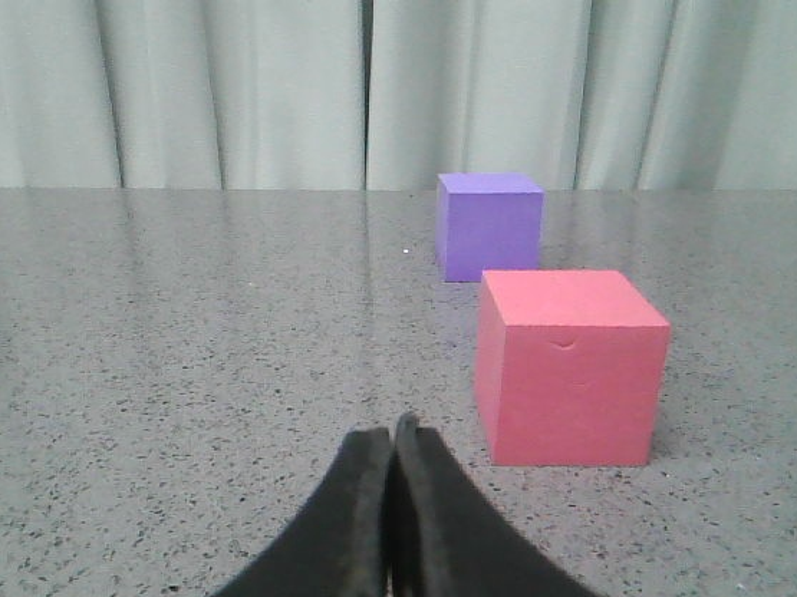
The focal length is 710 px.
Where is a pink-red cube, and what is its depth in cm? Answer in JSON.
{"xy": [572, 340], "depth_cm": 25.5}
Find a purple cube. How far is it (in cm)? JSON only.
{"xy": [490, 214], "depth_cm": 44.6}
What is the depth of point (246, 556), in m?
0.228
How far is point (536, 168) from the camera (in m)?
0.697
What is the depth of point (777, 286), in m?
0.471
